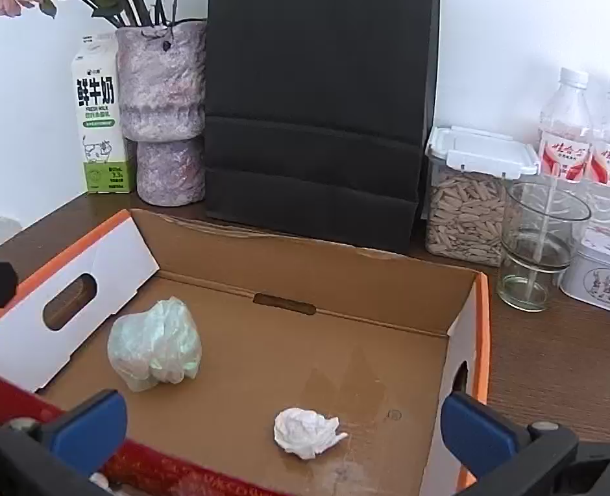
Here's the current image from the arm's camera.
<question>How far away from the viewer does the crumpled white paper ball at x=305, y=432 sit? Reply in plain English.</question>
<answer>The camera is 0.295m from the crumpled white paper ball at x=305, y=432.</answer>
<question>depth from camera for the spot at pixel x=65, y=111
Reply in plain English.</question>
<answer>The camera is 0.762m from the spot at pixel x=65, y=111.</answer>
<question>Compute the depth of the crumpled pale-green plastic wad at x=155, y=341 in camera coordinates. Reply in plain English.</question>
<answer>0.313m.</answer>
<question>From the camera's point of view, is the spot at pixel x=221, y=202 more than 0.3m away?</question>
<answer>yes</answer>
